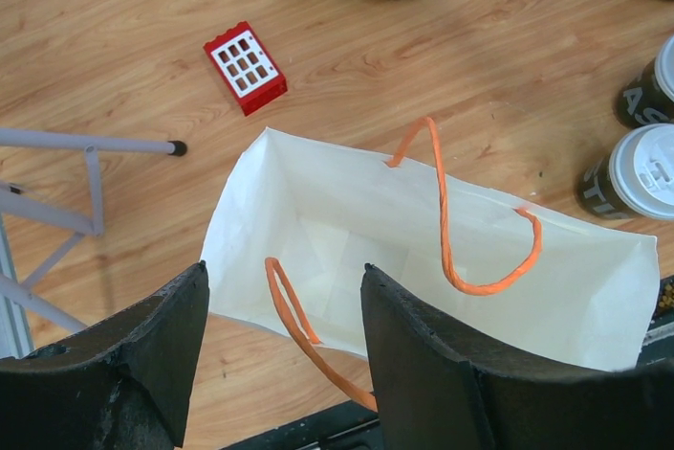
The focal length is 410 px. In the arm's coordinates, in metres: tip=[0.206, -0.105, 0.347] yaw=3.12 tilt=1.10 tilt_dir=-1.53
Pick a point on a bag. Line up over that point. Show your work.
Bag: at (583, 311)
Going straight down, the gripper lands at: (316, 299)
Error right in the picture ~ 0.158 m
Error up in the picture ~ -0.012 m
Picture right, in the arm's axes = (cos(yaw), sin(yaw)) = (cos(3.12), sin(3.12)) = (-1.000, 0.022)
Picture up, in the arm's axes = (-sin(yaw), cos(yaw)) = (-0.022, -1.000)
Move = error right * picture right + error up * picture up = 0.158 * (-1.000, 0.022) + (-0.012) * (-0.022, -1.000) = (-0.158, 0.015) m
Target = tip + move = (0.206, -0.105) + (-0.158, 0.015) = (0.048, -0.090) m
Distance to move = sqrt((-0.158)**2 + 0.015**2) = 0.159 m
Already lined up (within 0.02 m)? 0.159 >= 0.02, so no
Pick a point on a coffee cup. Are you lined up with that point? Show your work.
Coffee cup: at (631, 186)
Going straight down, the gripper lands at: (316, 299)
Error right in the picture ~ 0.290 m
Error up in the picture ~ 0.101 m
Picture right, in the arm's axes = (cos(yaw), sin(yaw)) = (cos(3.12), sin(3.12)) = (-1.000, 0.022)
Picture up, in the arm's axes = (-sin(yaw), cos(yaw)) = (-0.022, -1.000)
Move = error right * picture right + error up * picture up = 0.290 * (-1.000, 0.022) + 0.101 * (-0.022, -1.000) = (-0.292, -0.095) m
Target = tip + move = (0.206, -0.105) + (-0.292, -0.095) = (-0.086, -0.200) m
Distance to move = sqrt((-0.292)**2 + (-0.095)**2) = 0.307 m
Lined up (within 0.02 m)? 0.307 >= 0.02, so no
